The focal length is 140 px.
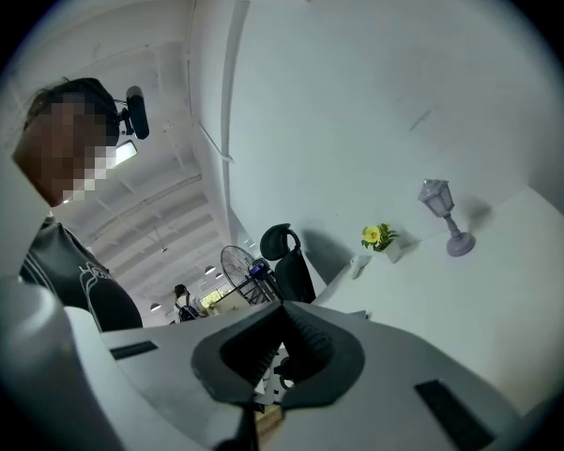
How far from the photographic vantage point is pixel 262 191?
1.093 m

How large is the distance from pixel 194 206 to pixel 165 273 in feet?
9.054

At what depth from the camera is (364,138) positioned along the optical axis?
0.373 meters

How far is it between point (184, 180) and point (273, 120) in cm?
273.4

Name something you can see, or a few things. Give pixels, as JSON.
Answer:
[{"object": "fan", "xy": [238, 271]}]

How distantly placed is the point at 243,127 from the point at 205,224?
152.56 inches

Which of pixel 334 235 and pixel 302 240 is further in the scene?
pixel 302 240

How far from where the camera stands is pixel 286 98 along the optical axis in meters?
0.504

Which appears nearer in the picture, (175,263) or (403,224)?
(403,224)

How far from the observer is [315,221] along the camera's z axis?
0.765 meters

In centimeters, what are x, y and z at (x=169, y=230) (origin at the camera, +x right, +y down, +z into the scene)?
(-315.4, 12.0, 338.1)

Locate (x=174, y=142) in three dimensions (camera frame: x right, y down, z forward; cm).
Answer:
(-175.6, -136.1, 179.6)

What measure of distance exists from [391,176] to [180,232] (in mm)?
4682

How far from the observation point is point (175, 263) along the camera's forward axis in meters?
4.074

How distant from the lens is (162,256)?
3.557m

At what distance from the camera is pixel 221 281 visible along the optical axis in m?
4.983

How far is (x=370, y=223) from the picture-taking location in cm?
50.4

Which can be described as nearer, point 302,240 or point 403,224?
point 403,224
